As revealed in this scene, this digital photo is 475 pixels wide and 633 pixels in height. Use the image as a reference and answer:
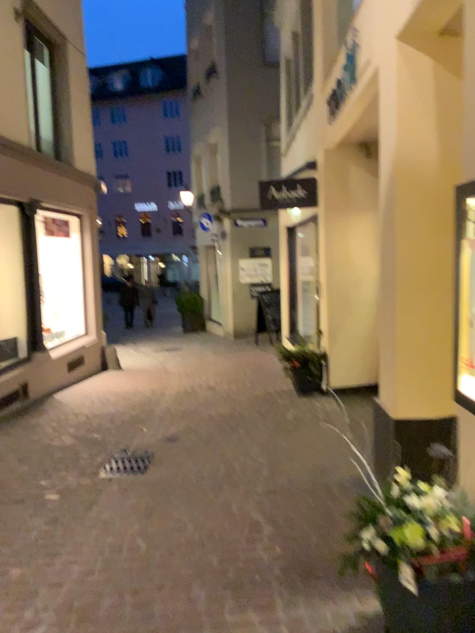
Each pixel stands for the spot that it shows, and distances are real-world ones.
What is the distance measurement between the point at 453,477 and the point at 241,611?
110 cm

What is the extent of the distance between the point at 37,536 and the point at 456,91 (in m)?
3.47

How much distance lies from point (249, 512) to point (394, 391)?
3.89 ft

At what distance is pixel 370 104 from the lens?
3638 millimetres

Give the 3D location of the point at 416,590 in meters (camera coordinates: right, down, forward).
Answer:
(0.65, 0.99, 2.04)

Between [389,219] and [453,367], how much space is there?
113cm

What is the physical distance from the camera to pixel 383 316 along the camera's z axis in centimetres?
367

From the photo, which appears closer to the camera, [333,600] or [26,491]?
[333,600]

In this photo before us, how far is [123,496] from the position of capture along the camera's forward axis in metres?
3.74

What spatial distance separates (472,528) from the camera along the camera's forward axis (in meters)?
2.02

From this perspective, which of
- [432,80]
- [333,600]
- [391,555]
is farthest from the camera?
[432,80]

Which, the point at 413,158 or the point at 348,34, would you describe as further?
the point at 348,34

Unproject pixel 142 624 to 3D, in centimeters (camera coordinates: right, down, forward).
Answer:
(-39, 126, 231)

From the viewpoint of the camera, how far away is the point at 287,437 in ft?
15.3

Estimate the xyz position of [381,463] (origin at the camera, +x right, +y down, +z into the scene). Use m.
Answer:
(0.89, 0.92, 3.50)

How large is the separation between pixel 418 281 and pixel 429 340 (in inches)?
14.0

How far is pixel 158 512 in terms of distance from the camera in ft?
11.4

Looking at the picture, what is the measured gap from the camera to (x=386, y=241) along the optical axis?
3527 millimetres

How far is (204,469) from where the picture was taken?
412cm

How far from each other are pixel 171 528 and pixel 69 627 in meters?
0.96

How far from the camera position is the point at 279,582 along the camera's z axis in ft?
8.58

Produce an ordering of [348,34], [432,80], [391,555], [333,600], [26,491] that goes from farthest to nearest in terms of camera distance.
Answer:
[348,34]
[26,491]
[432,80]
[333,600]
[391,555]
